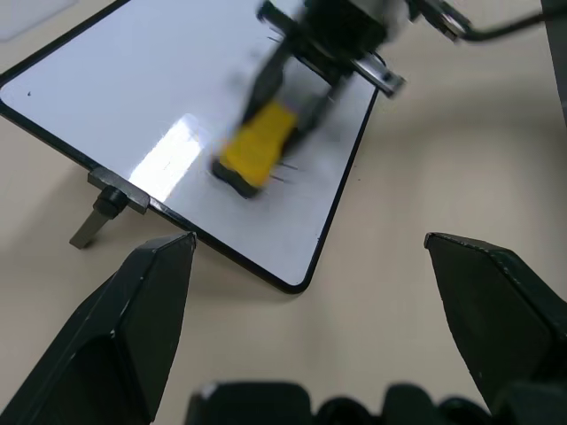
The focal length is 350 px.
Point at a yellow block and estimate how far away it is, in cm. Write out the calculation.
Position in the image: (252, 152)
Edges: (241, 128), (280, 154)
Size in pixels = √((280 - 241)² + (154 - 128)²) = 47 px
Actual size ≈ 2.9 cm
Depth = focal length × actual size / size in pixels = 350 × 2.9 / 47 = 21.6 cm
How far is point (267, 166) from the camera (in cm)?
20.9
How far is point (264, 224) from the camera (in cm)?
21.8
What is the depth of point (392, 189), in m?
0.262
